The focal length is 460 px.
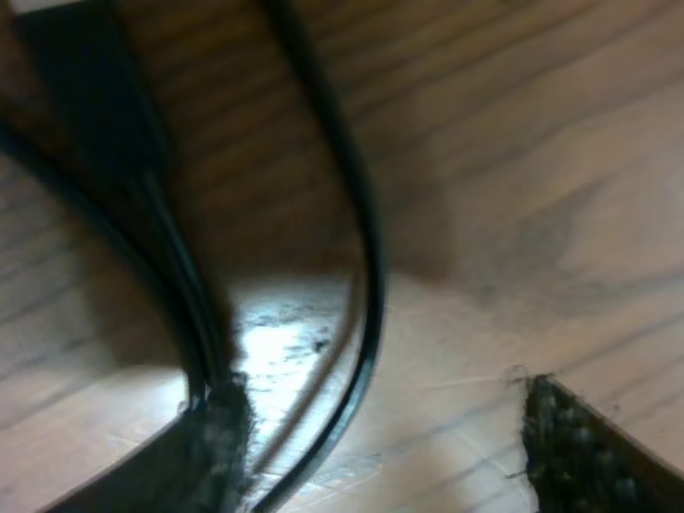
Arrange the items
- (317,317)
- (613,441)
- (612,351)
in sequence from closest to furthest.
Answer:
(613,441) → (317,317) → (612,351)

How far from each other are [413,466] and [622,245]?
86 mm

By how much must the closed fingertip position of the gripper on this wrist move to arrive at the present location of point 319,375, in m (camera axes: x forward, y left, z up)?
(0.019, 0.012, 0.005)

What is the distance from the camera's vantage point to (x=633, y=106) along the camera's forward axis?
10.8cm

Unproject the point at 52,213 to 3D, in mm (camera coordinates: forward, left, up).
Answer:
(89, 53, 8)

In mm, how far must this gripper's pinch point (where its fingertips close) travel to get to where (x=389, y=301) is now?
29

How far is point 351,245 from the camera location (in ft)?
0.341

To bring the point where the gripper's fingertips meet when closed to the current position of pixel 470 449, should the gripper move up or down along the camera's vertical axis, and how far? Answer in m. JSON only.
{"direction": "down", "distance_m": 0.023}

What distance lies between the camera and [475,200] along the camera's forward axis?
0.107 meters

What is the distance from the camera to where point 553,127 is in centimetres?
10.5

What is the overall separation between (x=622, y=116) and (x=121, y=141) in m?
0.111

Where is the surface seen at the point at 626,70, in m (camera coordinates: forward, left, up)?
(0.104, -0.068, 0.044)

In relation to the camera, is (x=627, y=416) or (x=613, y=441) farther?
(x=627, y=416)

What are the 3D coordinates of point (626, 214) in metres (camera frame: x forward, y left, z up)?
(0.118, -0.077, 0.011)

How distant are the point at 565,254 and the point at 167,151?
0.322 ft

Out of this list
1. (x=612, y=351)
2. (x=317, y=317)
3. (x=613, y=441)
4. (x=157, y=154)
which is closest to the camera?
(x=613, y=441)

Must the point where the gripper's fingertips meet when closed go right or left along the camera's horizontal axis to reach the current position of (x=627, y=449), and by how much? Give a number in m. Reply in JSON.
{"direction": "right", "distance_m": 0.035}

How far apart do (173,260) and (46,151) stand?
2.8cm

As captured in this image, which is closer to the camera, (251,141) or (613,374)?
(251,141)

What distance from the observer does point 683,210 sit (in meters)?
0.122

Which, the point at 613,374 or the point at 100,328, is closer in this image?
the point at 100,328

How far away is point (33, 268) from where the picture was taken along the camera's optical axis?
3.60 inches

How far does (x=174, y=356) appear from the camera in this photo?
0.104 m

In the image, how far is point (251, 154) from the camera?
93 mm

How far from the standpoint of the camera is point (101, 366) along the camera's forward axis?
0.101 metres

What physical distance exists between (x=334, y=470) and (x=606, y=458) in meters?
0.079

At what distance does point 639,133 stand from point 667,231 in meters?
0.032
